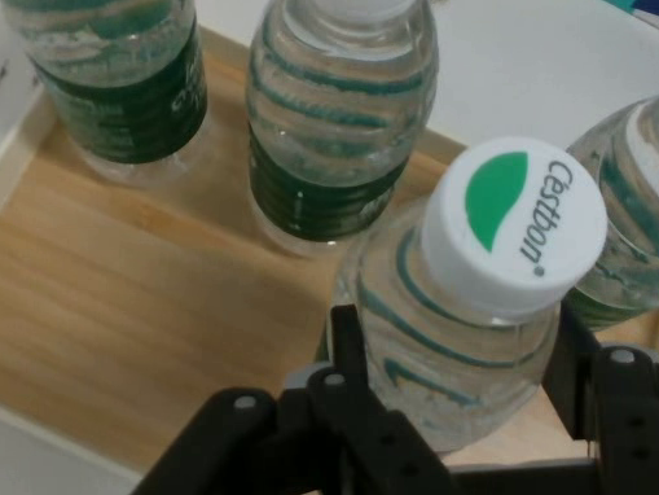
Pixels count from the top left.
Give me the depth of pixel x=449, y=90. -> 39.3 centimetres
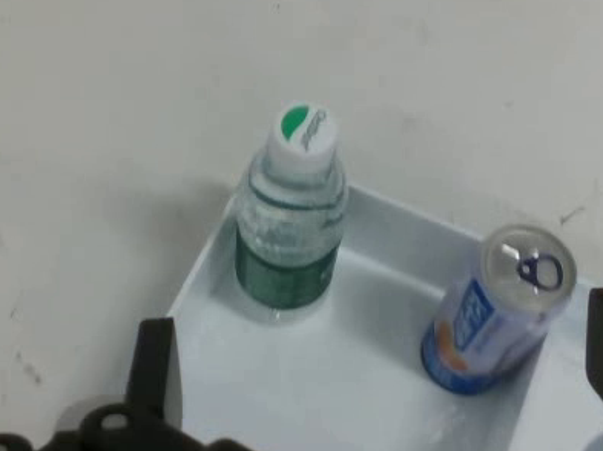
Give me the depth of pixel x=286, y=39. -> 70.0 centimetres
